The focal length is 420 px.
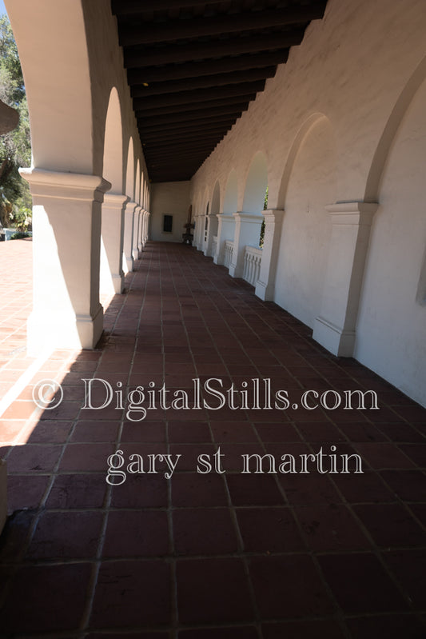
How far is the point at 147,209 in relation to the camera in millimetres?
24547

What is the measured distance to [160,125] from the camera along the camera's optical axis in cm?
1203

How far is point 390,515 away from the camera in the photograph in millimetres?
2602

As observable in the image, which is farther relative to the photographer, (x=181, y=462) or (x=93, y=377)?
(x=93, y=377)

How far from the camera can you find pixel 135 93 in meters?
8.59

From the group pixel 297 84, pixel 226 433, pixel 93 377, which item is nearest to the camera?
pixel 226 433

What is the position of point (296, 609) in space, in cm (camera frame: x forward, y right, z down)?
(189, 37, 130)

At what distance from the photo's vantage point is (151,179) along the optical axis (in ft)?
91.5

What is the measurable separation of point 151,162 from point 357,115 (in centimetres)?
1637

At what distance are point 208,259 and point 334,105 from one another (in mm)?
12207

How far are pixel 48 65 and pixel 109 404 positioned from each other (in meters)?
3.24

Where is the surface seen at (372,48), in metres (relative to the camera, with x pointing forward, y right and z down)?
(5.08, 1.92, -3.27)

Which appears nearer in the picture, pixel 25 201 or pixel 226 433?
pixel 226 433

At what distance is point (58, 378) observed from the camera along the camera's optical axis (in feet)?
13.5

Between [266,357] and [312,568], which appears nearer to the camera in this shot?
[312,568]

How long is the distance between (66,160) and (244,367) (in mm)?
3026

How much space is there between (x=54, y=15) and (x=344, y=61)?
3.98 metres

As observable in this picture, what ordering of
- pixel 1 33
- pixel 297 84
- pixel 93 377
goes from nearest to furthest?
1. pixel 93 377
2. pixel 297 84
3. pixel 1 33

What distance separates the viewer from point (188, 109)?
408 inches

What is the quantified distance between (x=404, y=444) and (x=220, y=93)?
28.6ft

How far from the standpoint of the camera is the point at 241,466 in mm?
2977

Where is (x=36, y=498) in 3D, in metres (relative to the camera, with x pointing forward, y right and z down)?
(2.45, -1.03, 1.04)

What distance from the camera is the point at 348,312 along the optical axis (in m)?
5.58
